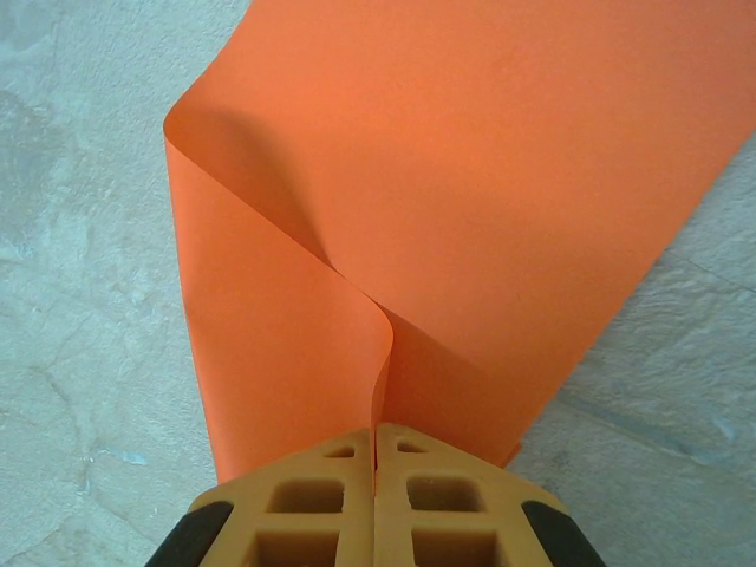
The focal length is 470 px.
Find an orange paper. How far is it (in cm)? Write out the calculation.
Location: (427, 191)
Endpoints: (177, 240), (669, 240)
Size in pixels = 669 - 177 = 492 px
Real size ≈ 10.2 cm
Depth = focal length × real size / size in pixels = 470 × 10.2 / 492 = 9.7 cm
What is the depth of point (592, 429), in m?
0.081
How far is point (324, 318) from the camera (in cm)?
9.9
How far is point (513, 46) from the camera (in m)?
0.083
